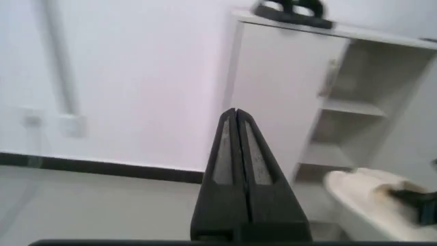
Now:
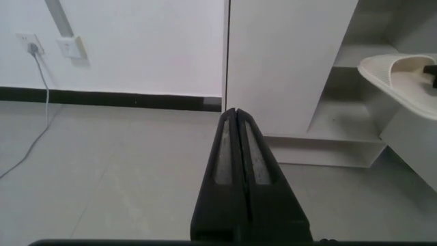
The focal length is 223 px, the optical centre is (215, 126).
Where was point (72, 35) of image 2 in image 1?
[74, 113]
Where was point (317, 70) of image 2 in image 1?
[287, 169]
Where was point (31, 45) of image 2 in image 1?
[29, 119]
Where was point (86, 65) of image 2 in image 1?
[83, 138]
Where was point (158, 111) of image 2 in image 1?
[145, 180]
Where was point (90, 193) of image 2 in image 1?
out of view
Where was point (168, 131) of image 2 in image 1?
[155, 202]
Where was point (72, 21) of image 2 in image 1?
[77, 102]
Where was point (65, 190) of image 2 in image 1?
out of view
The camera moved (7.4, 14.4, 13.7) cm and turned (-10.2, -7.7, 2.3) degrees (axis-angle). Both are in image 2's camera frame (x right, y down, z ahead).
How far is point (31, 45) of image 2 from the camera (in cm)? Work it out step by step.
Same point in image 1: (29, 119)
Lens distortion: small
Corrected for the turn = (29, 119) rotated by (10.2, 7.7, -2.3) degrees = (71, 88)
Parallax in y = 88 - 45 = 43 px
Pixels from centre = 88 - 126 = -38 px
Depth = (focal length * move down - pixels from centre * move ahead) / parallax = (223 * 14.4 - (-38) * 13.7) / 43 = (3211.2 - (-520.6)) / 43 = 3731.8 / 43 = 86.8 cm
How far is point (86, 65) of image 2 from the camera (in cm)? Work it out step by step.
Same point in image 1: (83, 138)
Lens distortion: small
Corrected for the turn = (83, 138) rotated by (10.2, 7.7, -2.3) degrees = (120, 103)
Parallax in y = 103 - 65 = 38 px
Pixels from centre = 103 - 126 = -23 px
Depth = (focal length * move down - pixels from centre * move ahead) / parallax = (223 * 14.4 - (-23) * 13.7) / 38 = (3211.2 - (-315.1)) / 38 = 3526.3 / 38 = 92.8 cm
